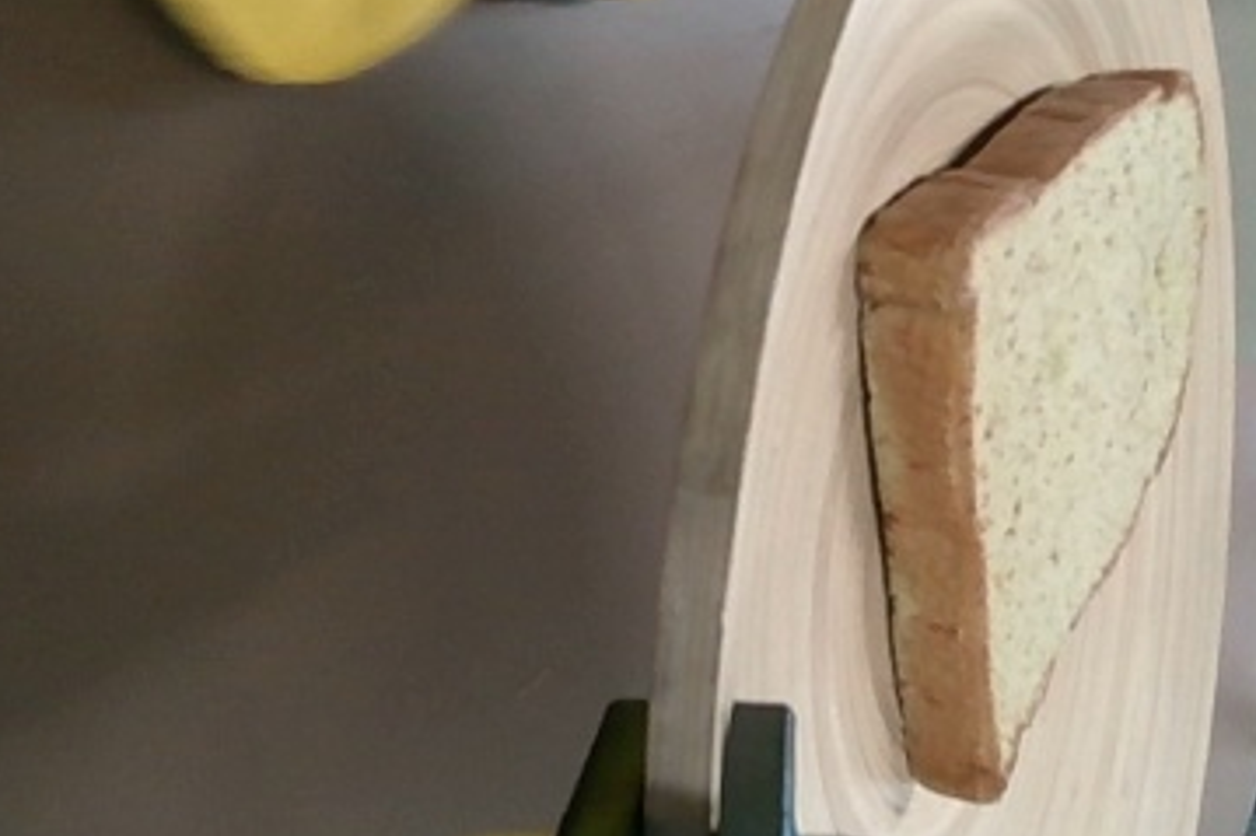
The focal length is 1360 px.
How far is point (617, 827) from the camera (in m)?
0.132
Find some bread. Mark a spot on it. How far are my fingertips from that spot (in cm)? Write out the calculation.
Where the fingertips would meet: pixel (692, 835), depth ≈ 16.4 cm
Bread: pixel (1047, 418), depth ≈ 23.3 cm
Ahead = object depth − fingertip depth = 23.3 − 16.4 = 6.9 cm
Right of the fingertips ≈ 5.7 cm
Down from the fingertips ≈ -4.6 cm
Total distance = √(ahead² + right² + down²) = √(6.9² + 5.7² + (-4.6)²) = 10.1 cm
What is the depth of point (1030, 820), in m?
0.283
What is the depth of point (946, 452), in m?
0.209
